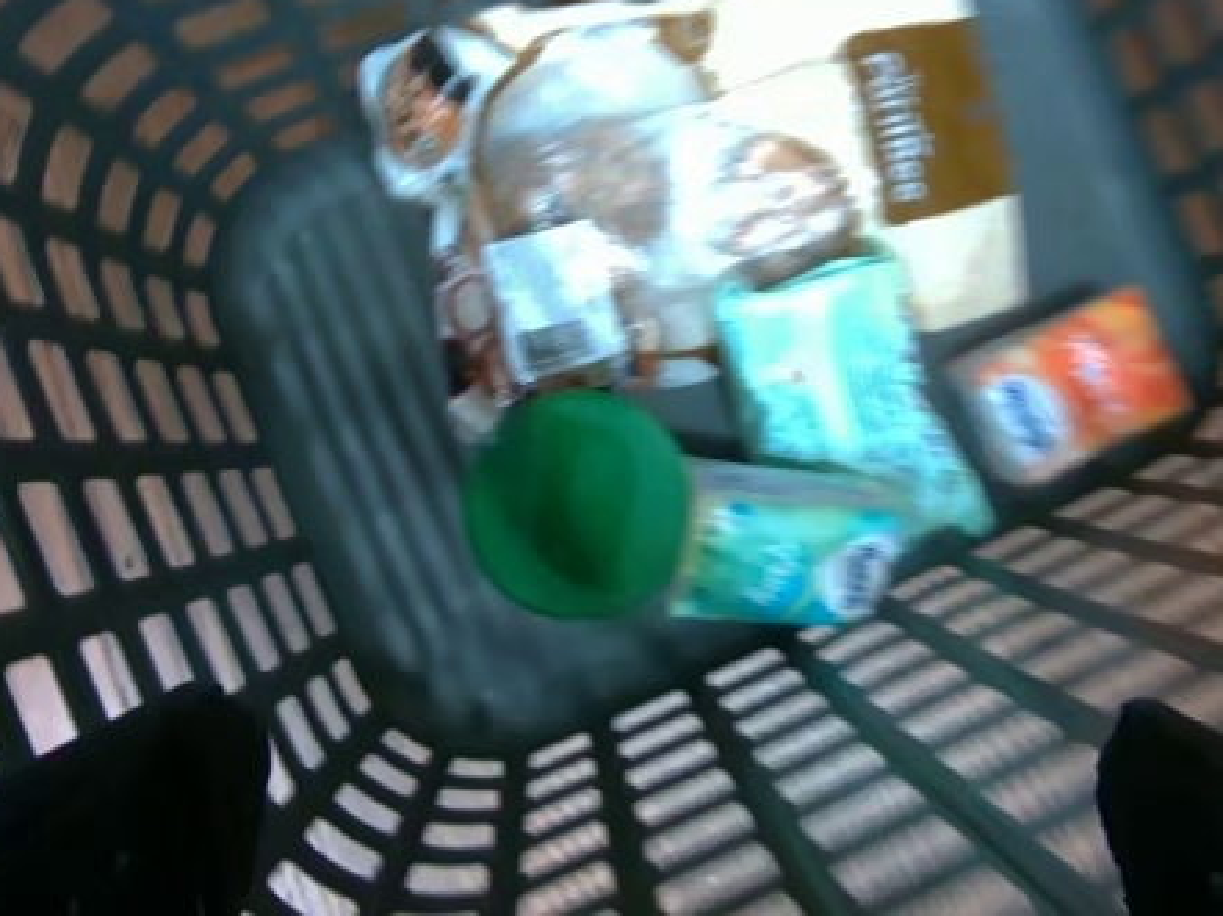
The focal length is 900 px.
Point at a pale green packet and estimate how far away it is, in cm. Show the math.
Pixel: (820, 336)
Edge pixels: (750, 449), (923, 384)
Apparent span = √((923 - 750)² + (449 - 384)²) = 185 px
Physical span ≈ 6.7 cm
Depth = focal length × physical span / apparent span = 900 × 6.7 / 185 = 32.6 cm
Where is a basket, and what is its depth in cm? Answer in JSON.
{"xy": [125, 460], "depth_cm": 23.0}
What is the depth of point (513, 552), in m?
0.254
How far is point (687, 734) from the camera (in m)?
0.281
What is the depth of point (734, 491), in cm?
29.3
